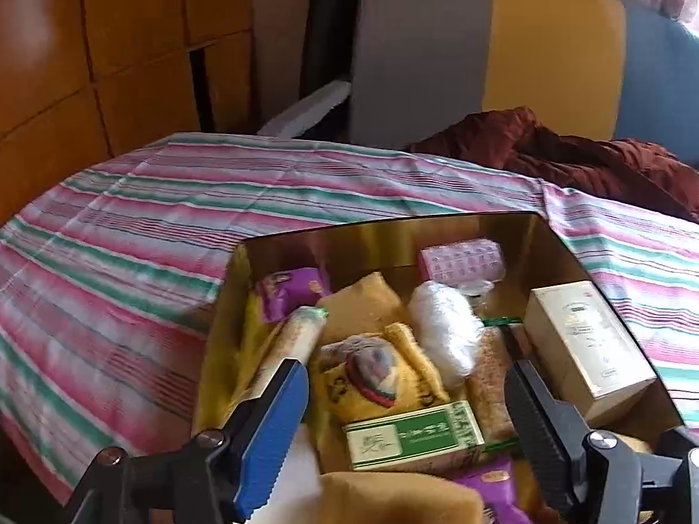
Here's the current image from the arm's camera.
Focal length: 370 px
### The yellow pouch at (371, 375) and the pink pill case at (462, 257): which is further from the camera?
Measured from the camera, the farther of the yellow pouch at (371, 375) and the pink pill case at (462, 257) is the pink pill case.

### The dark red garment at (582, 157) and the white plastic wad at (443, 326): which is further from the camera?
Measured from the camera, the farther of the dark red garment at (582, 157) and the white plastic wad at (443, 326) is the dark red garment.

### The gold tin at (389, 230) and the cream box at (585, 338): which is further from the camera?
Measured from the camera, the farther of the gold tin at (389, 230) and the cream box at (585, 338) is the gold tin.

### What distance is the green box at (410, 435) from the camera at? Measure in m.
The camera is separated from the green box at (410, 435) by 0.181 meters.

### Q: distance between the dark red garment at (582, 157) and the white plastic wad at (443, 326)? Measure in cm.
A straight line from the dark red garment at (582, 157) to the white plastic wad at (443, 326) would be 50.0 centimeters long.

